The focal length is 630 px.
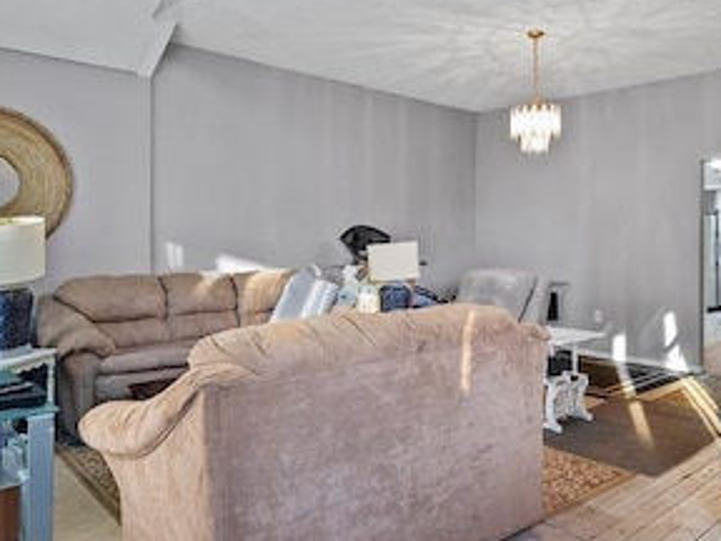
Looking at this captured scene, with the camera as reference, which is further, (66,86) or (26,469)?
(66,86)

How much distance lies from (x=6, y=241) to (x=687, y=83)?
5696 millimetres

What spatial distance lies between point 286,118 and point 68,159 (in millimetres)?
2008

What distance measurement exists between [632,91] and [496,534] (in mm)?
5063

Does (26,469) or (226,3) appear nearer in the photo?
(26,469)

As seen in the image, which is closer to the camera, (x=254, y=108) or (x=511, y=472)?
(x=511, y=472)

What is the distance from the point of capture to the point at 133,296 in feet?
15.8

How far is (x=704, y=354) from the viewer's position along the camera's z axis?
5589 millimetres

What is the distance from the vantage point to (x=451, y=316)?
231 cm

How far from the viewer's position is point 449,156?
7468mm

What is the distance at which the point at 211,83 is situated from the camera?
5565 mm

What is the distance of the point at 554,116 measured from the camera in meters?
4.83

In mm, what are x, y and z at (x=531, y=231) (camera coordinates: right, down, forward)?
(2021, -467, 7069)

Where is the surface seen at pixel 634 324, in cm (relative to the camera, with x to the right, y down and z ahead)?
(279, 53, 610)

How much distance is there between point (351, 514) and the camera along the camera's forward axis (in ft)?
6.75

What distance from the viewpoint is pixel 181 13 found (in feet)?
15.0

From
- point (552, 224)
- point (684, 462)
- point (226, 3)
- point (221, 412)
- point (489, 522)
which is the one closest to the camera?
point (221, 412)

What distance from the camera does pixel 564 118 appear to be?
21.6 ft

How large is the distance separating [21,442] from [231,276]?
2641 mm

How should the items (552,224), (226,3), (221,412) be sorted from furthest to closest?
(552,224) > (226,3) > (221,412)

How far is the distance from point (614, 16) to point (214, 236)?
146 inches

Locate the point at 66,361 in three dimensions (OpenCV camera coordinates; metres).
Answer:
(-1.78, 0.55, 4.08)

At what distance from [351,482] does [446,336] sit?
1.93ft
